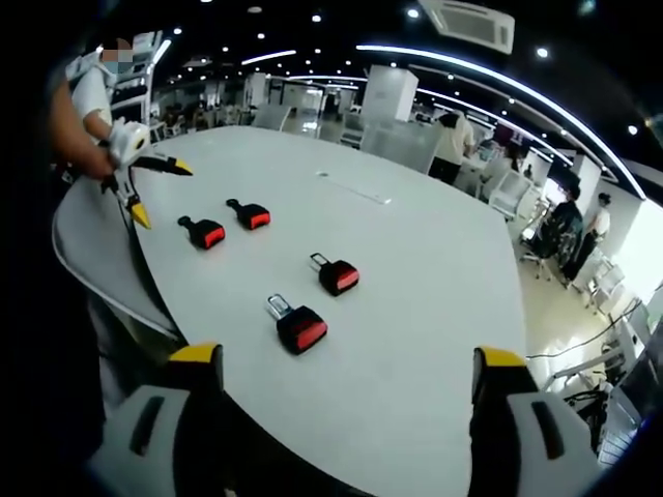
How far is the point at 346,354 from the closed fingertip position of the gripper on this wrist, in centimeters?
14.0

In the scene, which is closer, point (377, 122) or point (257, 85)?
point (377, 122)

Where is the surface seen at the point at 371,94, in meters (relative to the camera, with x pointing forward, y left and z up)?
(4.418, -0.791, 3.992)

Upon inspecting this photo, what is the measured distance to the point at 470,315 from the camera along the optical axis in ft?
1.087

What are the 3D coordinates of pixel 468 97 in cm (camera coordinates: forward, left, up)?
(435.7, -377.9, 456.3)

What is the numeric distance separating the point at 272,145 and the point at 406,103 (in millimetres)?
5037

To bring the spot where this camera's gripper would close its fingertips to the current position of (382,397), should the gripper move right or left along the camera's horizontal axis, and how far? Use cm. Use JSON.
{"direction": "right", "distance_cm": 4.5}

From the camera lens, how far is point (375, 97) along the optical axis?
4415mm

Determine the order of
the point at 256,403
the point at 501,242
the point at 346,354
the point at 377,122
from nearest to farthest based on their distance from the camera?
the point at 256,403 < the point at 346,354 < the point at 501,242 < the point at 377,122

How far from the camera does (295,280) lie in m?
0.333

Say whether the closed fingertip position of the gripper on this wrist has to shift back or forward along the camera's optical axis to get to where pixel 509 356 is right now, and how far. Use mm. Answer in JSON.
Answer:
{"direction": "back", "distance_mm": 49}

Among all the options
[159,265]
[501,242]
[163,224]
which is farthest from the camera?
[501,242]

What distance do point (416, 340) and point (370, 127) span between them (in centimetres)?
131.0

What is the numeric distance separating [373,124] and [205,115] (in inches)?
207.33

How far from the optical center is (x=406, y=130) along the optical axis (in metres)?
1.106

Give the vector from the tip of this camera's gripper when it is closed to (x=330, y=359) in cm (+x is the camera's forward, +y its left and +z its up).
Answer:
(11.6, 1.5, -6.7)

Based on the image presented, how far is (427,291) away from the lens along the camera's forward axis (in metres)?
0.363

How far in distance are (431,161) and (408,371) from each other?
3.699 ft

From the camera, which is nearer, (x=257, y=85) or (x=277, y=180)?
(x=277, y=180)

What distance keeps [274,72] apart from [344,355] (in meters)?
7.714

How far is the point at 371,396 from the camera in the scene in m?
0.210

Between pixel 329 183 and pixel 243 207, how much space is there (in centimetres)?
32.9

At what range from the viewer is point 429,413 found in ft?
0.635

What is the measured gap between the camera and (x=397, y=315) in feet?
1.024

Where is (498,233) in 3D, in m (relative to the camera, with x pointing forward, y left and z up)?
(0.673, -0.606, 0.075)

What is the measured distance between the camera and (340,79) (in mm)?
5061

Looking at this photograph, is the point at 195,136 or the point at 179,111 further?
the point at 179,111
